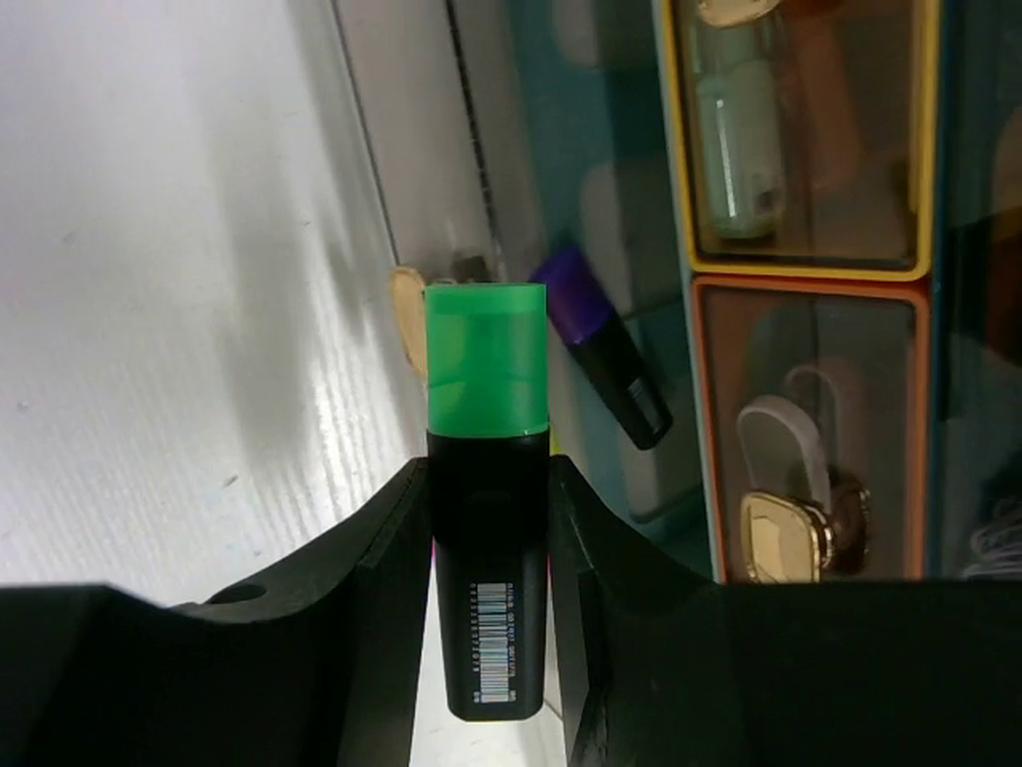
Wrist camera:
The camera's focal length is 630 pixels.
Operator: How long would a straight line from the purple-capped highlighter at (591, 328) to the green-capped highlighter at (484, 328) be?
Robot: Approx. 150 millimeters
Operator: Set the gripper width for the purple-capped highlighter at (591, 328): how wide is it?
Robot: Approx. 25 millimeters
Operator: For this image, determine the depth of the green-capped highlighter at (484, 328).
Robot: Approx. 120 millimeters
